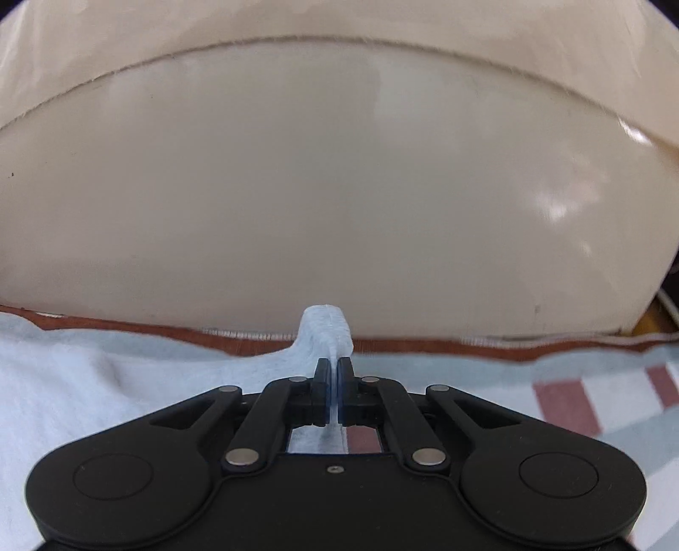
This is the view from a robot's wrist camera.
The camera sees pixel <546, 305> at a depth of 23.6 centimeters.
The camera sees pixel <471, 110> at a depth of 14.2 centimeters.
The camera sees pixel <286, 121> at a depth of 15.0 centimeters.
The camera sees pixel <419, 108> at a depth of 14.4 centimeters.
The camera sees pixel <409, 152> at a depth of 16.1 centimeters.
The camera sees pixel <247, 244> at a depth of 20.0 centimeters.
